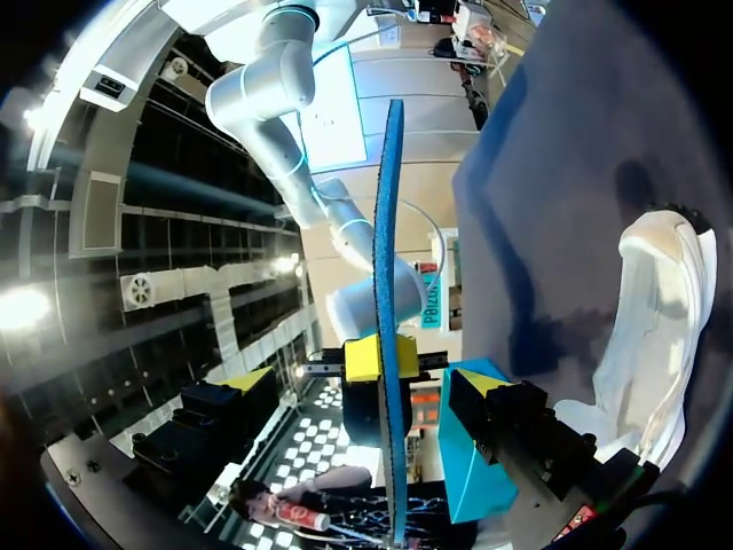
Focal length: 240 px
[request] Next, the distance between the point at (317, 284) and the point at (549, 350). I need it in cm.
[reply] 221.1
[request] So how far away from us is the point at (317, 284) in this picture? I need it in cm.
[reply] 238.3
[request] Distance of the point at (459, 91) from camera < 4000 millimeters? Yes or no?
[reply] Yes
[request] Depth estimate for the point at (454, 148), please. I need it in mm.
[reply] 1893
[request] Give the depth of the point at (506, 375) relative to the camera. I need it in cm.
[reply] 48.9
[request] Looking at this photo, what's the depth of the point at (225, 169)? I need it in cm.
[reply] 495.3
